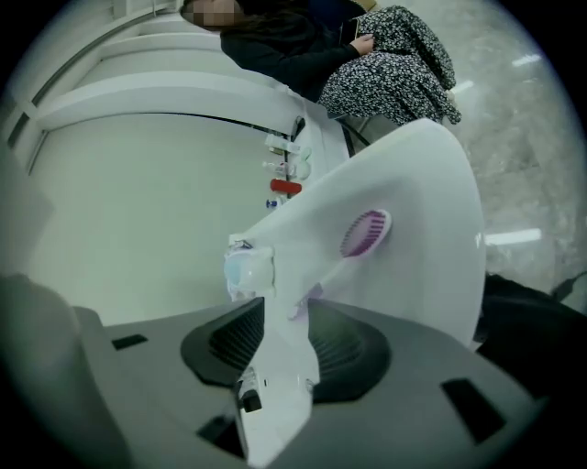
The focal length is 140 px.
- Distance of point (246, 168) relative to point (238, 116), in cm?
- Estimated: 39.5 cm.
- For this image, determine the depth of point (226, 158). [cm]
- 68.2 cm or so.
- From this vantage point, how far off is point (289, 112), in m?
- The depth is 0.748 m.
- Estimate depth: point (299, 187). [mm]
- 775 mm.
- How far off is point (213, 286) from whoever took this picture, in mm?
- 556 mm.
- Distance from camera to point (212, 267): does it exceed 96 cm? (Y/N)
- N
